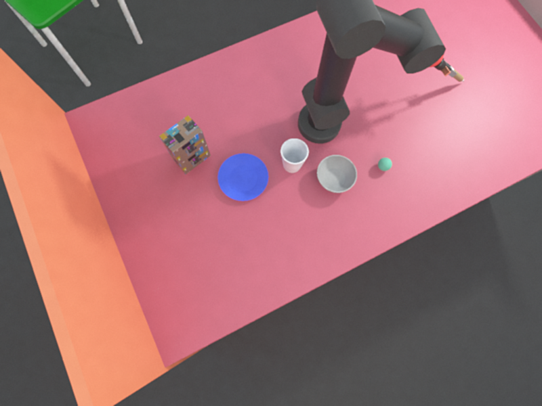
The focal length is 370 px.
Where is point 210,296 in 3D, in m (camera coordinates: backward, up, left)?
(-0.994, -0.252, 0.163)

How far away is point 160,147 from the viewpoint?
1.113m

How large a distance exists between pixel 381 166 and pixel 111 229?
0.794 meters

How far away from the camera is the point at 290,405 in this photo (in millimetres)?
1612

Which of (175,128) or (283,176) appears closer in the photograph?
(175,128)

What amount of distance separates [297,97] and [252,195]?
357 millimetres

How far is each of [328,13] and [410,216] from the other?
61.6cm

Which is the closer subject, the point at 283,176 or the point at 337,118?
the point at 337,118

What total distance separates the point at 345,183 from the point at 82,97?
1.637 metres

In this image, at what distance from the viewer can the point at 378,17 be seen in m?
0.677

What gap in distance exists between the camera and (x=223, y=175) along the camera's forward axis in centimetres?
107.9

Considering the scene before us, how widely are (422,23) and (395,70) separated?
347 millimetres

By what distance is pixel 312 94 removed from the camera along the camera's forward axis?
99.0 cm

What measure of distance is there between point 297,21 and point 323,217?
0.684 metres

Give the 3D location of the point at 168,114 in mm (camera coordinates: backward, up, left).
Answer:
(-1144, 274, 318)

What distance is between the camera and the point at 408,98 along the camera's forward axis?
3.858 feet

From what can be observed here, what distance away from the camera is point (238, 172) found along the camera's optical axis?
1091 mm

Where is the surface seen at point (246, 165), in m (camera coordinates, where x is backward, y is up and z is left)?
(-1.098, 0.112, 0.073)

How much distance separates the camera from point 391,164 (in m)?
1.076

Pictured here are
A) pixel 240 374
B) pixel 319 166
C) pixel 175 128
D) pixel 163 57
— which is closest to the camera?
pixel 175 128

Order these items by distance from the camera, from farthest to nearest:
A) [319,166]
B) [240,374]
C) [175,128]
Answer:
[240,374]
[319,166]
[175,128]

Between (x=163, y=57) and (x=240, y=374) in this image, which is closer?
(x=240, y=374)

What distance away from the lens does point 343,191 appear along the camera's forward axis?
1.043 metres
